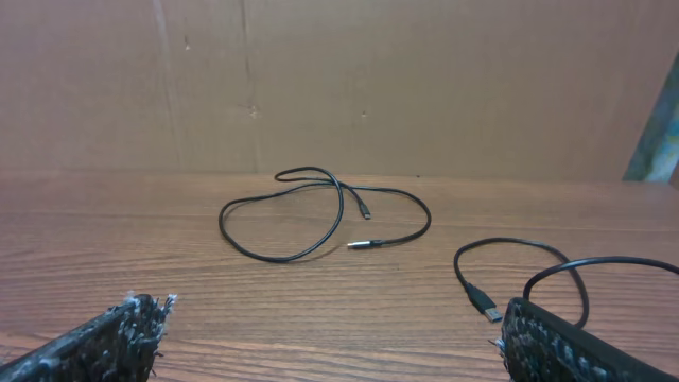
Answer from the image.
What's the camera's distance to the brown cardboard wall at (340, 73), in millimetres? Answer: 569 mm.
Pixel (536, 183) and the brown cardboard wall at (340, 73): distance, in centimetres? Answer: 39.2 cm.
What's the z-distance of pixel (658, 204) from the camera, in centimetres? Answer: 53.6 cm.
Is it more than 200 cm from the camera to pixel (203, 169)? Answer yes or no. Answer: No.
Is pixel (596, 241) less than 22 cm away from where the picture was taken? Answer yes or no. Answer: No.
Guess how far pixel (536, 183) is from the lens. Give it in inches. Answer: 23.8 in.
